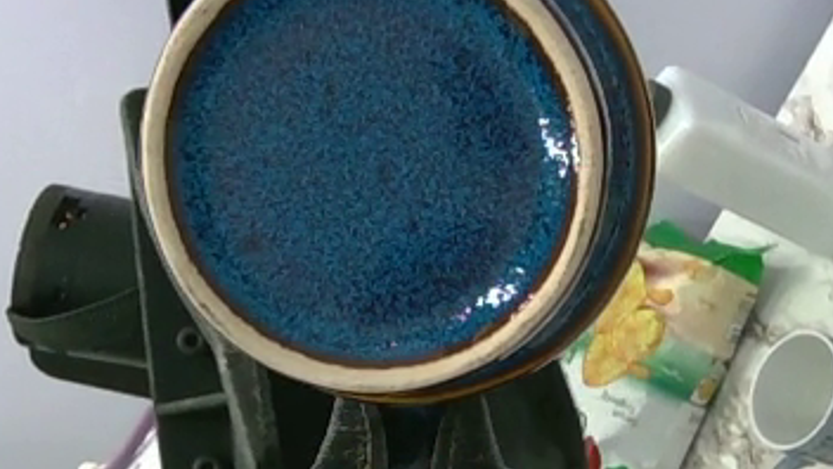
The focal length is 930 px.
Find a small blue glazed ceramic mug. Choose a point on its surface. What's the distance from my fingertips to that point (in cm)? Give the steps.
Where the fingertips would meet: pixel (424, 412), depth ≈ 14.9 cm
Small blue glazed ceramic mug: pixel (396, 124), depth ≈ 10.5 cm
Forward = object depth − fingertip depth = 10.5 − 14.9 = -4.4 cm
Right of the fingertips ≈ -0.1 cm
Down from the fingertips ≈ -3.8 cm
Straight-line distance = √(forward² + right² + down²) = √((-4.4)² + (-0.1)² + (-3.8)²) = 5.8 cm
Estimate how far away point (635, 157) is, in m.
0.106
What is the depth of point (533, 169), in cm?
10.4
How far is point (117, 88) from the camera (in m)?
0.702
